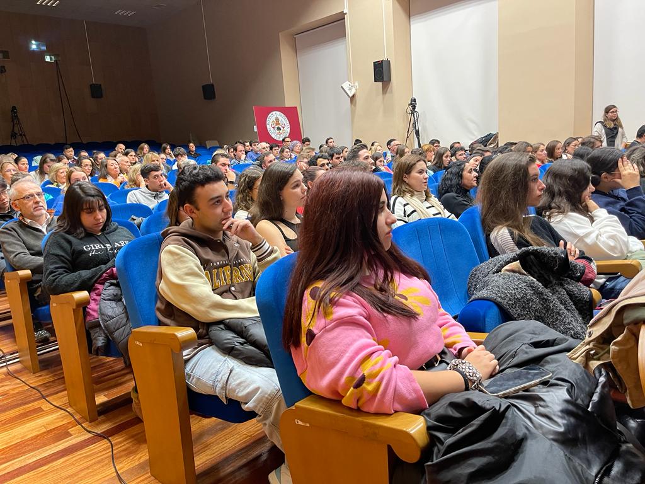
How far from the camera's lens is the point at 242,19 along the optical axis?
11648mm

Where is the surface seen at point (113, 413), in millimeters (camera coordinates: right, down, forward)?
(-901, 738, 2188)

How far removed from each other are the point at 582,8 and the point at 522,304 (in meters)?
7.28

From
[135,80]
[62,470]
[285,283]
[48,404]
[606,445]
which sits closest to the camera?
[606,445]

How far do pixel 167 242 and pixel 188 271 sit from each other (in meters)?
0.12

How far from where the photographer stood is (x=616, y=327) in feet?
2.90

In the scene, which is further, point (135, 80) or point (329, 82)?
point (135, 80)

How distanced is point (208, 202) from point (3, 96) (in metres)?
13.4

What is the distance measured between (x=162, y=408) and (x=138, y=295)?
37 centimetres

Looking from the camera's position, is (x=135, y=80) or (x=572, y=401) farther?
(x=135, y=80)

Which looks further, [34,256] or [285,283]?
[34,256]

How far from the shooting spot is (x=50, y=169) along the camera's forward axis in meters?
5.40

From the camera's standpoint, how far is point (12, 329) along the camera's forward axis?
10.8ft

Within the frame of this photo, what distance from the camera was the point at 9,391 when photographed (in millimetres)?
2441

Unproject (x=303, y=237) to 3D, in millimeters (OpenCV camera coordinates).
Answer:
(-45, -10, 1184)

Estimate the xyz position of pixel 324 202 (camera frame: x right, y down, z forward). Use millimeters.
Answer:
(5, -89, 1146)

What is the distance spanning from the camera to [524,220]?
2162 mm

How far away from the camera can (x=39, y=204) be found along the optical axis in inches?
111

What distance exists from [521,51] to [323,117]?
457 centimetres

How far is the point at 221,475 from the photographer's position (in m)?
1.72

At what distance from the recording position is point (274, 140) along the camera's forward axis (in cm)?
1020

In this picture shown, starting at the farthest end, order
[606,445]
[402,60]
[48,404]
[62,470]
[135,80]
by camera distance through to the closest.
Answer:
1. [135,80]
2. [402,60]
3. [48,404]
4. [62,470]
5. [606,445]

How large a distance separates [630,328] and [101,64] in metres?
15.4
